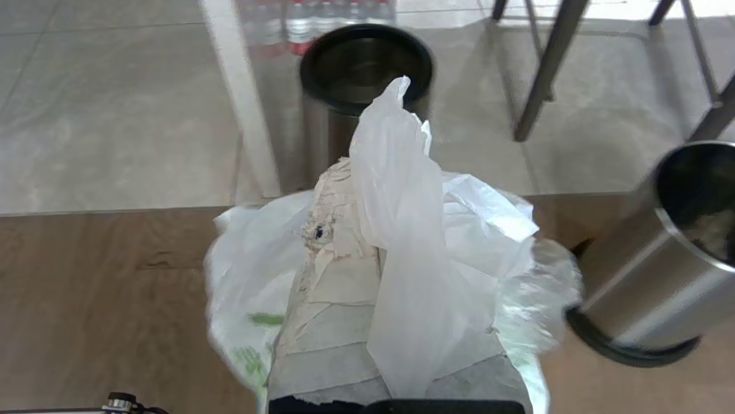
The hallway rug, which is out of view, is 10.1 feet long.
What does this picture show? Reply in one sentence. A view looking down at crumpled white plastic bags and a pale, worn, wrapped object, with metal bins nearby on a floor that is part grey tile and part wood.
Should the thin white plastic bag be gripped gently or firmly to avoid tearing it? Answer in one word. Gently
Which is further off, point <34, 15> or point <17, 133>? Point <34, 15>
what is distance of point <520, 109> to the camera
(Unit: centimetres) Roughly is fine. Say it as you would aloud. One hundred eleven centimetres
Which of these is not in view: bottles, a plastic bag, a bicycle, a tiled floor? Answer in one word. Bicycle
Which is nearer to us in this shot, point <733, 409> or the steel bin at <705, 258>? The steel bin at <705, 258>
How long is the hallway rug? The hallway rug is 10.1 feet long.
